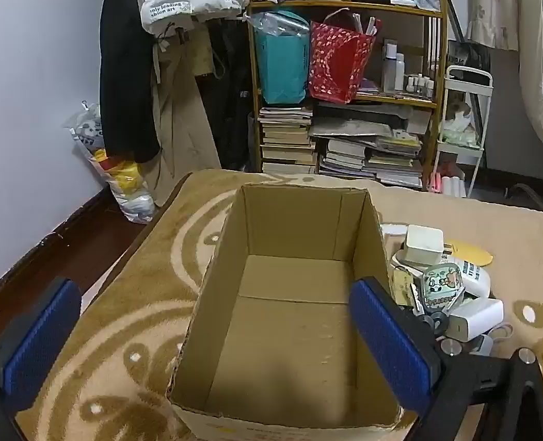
The camera sees pixel [143, 41] at a depth of 32.0 inches.
In the depth comparison of pixel [324, 221] and pixel [108, 228], the closer one is pixel [324, 221].
Of pixel [272, 124] and pixel [218, 12], the one with the larger depth is pixel [272, 124].
The estimated distance from pixel [143, 41] to pixel [324, 221] is 33.0 inches.
In the real scene, pixel [301, 215] and pixel [218, 12] are separated by 24.8 inches, point to point.
The straight-line distance between pixel [404, 178] and pixel [108, 228] is 47.5 inches.
The distance from the camera to pixel [301, 215] is 14.4 inches.
Looking through the camera, pixel [404, 178] is about 46.4 inches away.
